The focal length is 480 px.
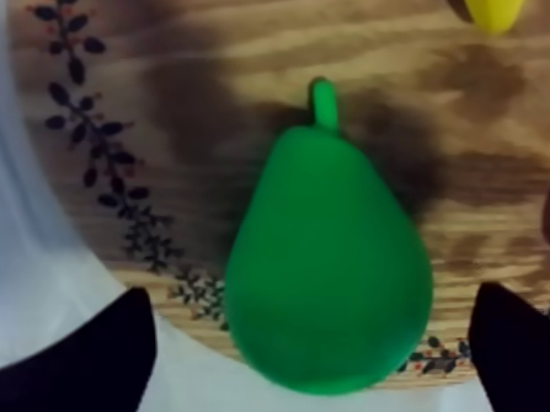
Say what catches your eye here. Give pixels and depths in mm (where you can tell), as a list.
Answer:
- green pear (325,271)
- round wooden board (91,118): 166 mm

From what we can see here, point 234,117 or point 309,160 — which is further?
point 234,117

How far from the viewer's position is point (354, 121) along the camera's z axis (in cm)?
16.0

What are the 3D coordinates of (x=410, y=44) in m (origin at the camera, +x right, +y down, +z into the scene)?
(0.044, -0.053, 0.145)

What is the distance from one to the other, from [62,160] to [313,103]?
0.099m

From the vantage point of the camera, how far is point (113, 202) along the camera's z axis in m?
0.181

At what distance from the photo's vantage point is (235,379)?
238mm

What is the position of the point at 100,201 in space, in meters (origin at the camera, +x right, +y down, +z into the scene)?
(-0.070, -0.002, 0.181)

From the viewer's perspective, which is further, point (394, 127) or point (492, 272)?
point (492, 272)

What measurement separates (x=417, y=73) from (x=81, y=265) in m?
0.162

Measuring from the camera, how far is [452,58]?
14.7 centimetres

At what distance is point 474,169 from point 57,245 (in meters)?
0.177

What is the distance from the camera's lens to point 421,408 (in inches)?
9.79

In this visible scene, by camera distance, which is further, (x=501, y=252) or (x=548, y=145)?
(x=501, y=252)

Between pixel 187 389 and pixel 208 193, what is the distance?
0.121 meters

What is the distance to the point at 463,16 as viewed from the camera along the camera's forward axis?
0.139 meters

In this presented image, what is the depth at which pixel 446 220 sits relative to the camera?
177 mm

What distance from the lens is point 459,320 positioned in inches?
7.75
